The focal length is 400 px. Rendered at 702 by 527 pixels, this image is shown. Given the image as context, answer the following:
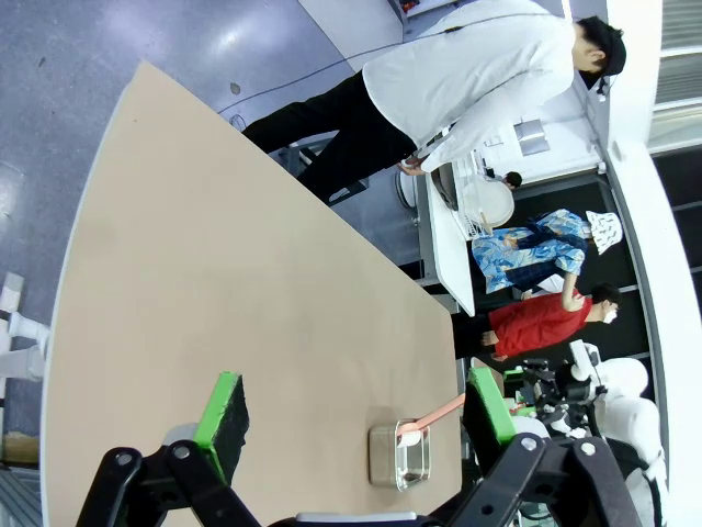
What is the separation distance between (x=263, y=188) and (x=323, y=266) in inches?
6.38

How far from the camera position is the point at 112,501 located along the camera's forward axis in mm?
69

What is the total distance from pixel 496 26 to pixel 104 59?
4.306 feet

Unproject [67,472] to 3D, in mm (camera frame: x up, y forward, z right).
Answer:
(-152, 216, -212)

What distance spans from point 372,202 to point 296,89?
1115 mm

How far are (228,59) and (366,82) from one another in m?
1.019

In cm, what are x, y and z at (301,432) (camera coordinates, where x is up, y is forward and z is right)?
(-21.1, 48.7, -6.4)

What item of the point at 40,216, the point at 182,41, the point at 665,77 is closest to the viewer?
the point at 40,216

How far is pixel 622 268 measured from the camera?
3904 millimetres

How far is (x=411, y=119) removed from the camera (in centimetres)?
114.9

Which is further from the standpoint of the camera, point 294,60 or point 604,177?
point 604,177

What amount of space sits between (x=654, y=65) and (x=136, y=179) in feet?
13.815

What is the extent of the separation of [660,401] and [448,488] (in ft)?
12.270

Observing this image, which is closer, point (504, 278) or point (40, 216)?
point (40, 216)

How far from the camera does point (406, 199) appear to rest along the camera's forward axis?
382.8 centimetres

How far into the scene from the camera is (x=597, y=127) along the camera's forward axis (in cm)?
411.3

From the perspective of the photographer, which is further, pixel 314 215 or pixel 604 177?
pixel 604 177

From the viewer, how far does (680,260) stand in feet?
10.881

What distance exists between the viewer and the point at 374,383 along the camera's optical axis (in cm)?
69.9

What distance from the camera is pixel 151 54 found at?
1.311m

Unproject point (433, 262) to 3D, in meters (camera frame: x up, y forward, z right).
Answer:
(0.023, 1.359, 0.289)

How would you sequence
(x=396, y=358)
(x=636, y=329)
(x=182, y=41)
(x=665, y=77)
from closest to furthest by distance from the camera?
(x=396, y=358) < (x=182, y=41) < (x=665, y=77) < (x=636, y=329)

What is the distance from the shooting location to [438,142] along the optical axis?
117.5cm
